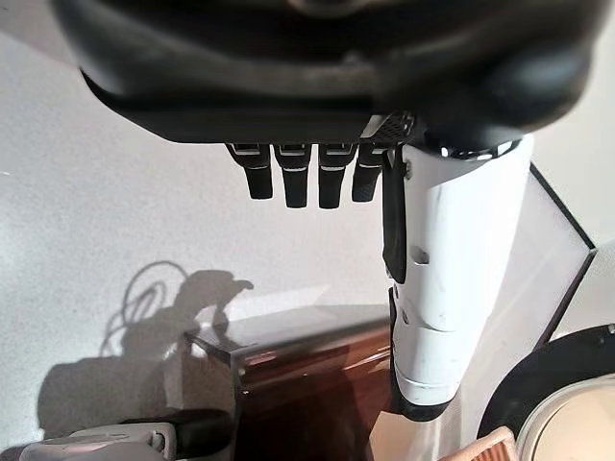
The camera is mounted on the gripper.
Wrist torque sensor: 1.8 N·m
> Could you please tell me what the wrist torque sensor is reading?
The wrist torque sensor is reading 1.8 N·m.
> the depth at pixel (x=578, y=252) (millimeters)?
1285 mm
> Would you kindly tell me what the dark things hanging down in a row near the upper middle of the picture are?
They appear to be the black fingers of a robotic hand.
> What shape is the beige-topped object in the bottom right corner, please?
Round, with a curved rim
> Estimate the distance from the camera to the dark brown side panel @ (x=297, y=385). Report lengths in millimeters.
257 mm
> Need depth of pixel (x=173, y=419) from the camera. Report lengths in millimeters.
492 mm
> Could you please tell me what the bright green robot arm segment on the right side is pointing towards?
The arm segment on the right is actually white rather than green, and it points towards the bottom of the picture.
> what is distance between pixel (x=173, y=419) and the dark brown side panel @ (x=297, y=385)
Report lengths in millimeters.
359 mm
